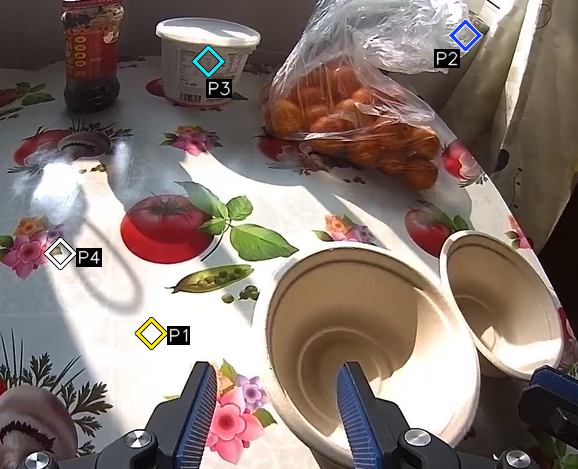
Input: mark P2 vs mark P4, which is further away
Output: The farther one is mark P2.
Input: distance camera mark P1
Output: 18.4cm.
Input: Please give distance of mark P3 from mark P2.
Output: Approximately 25.0cm.
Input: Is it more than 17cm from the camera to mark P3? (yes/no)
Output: yes
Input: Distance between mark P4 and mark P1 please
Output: Roughly 9.0cm in a straight line.
